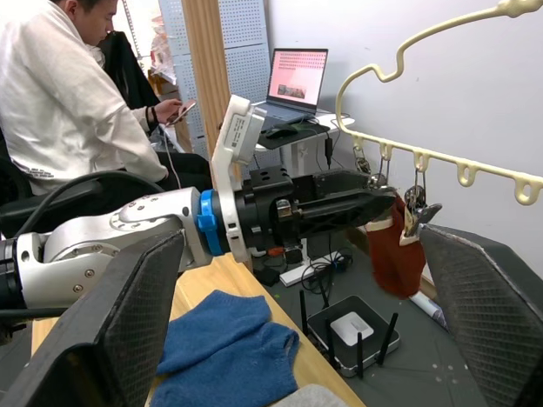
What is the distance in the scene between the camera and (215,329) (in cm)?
43.4

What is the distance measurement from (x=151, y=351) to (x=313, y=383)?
13.12 inches

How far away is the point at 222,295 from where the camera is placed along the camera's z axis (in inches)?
18.97

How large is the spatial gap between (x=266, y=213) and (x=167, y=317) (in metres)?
0.160

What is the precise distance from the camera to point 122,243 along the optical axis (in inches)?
9.01

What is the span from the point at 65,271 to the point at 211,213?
0.101 meters

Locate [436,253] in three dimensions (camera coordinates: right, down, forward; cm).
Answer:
(4.8, 1.5, 9.9)

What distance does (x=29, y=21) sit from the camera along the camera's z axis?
2.751ft

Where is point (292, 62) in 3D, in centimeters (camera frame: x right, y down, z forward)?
(8.9, -58.7, 140.4)

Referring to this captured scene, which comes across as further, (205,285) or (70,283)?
(205,285)

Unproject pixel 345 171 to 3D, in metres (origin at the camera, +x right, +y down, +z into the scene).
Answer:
(0.064, -0.027, 0.291)

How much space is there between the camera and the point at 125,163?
970mm

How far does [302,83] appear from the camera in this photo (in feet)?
4.447

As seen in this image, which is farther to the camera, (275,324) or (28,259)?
(275,324)

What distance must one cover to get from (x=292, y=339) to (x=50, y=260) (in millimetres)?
282

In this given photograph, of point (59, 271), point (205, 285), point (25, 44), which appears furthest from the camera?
point (25, 44)

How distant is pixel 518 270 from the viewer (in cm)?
7.1

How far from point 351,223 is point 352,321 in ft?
3.191

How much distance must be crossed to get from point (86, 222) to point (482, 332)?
24.2cm

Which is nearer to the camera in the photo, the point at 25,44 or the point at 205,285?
the point at 205,285

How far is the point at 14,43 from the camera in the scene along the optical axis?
2.811 feet

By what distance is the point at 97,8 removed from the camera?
3.134ft

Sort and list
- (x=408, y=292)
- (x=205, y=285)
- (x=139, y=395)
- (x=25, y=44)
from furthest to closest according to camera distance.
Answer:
(x=25, y=44) > (x=205, y=285) > (x=408, y=292) > (x=139, y=395)
